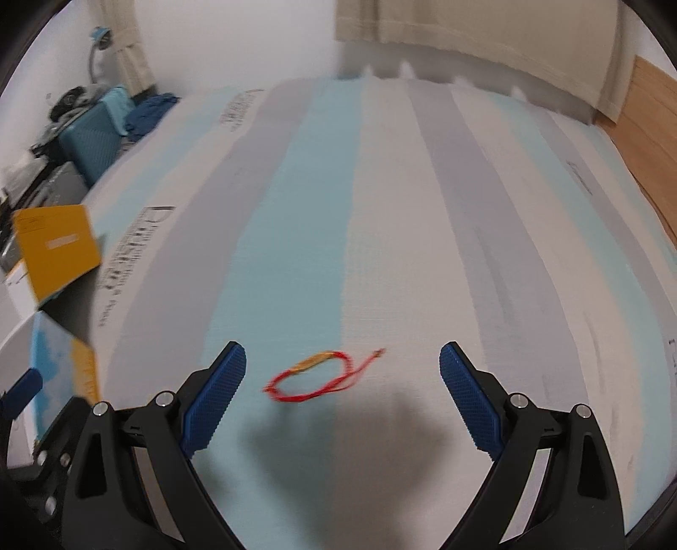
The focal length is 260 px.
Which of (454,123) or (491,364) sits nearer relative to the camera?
(491,364)

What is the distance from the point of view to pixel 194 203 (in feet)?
1.328

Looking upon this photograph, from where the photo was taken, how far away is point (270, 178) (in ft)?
1.425

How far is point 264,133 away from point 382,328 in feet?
1.829

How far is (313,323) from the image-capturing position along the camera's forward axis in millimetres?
266

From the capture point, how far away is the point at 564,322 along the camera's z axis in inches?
9.77

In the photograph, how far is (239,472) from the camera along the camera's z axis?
0.173 m

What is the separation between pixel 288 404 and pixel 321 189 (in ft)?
1.059

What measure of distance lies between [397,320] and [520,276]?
0.622 feet

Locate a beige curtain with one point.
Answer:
(486, 38)

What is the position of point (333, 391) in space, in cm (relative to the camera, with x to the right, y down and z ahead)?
(-1.1, 10.4, 21.9)

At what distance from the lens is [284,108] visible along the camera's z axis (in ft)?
2.060

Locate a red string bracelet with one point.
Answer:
(315,376)

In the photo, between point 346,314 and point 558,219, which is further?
point 558,219

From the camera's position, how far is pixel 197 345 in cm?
24.9

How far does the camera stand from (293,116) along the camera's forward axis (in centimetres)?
59.5

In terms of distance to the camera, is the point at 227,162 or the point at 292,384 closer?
the point at 292,384

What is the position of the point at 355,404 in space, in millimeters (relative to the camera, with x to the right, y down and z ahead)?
(8, 116, 214)

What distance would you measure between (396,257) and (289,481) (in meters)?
0.276
